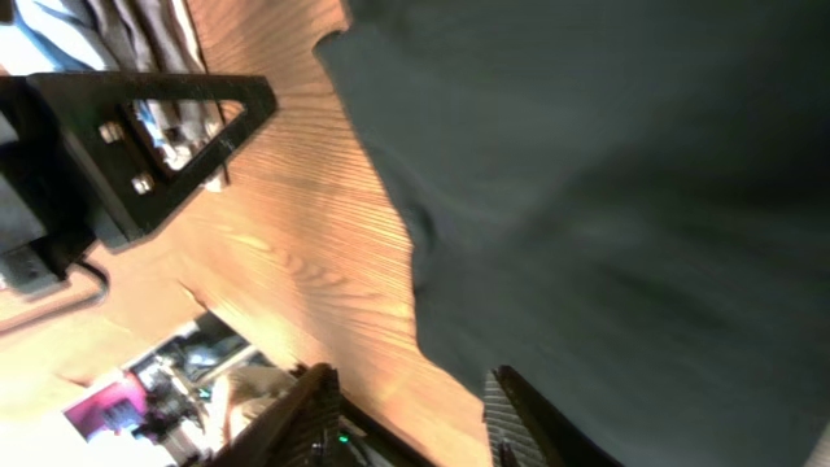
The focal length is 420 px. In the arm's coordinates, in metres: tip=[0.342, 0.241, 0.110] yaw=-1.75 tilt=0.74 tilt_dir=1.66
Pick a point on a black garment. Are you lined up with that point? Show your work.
Black garment: at (592, 131)
Going straight down, the gripper lands at: (614, 189)
Error right in the image ≈ -0.014 m
Error up in the image ≈ 0.021 m
Image right, in the arm's axes = (cos(yaw), sin(yaw)) = (cos(-1.75), sin(-1.75)) = (-0.178, -0.984)
Image up, in the arm's axes = (-sin(yaw), cos(yaw)) = (0.984, -0.178)
Move = error right × image right + error up × image up = -0.014 × (-0.178, -0.984) + 0.021 × (0.984, -0.178) = (0.023, 0.010) m
Target = tip + move = (0.342, 0.241) + (0.023, 0.010) = (0.365, 0.251) m
Length of the move = √(0.023² + 0.010²) = 0.025 m
Lined up (within 0.02 m)? 0.025 ≥ 0.02, so no
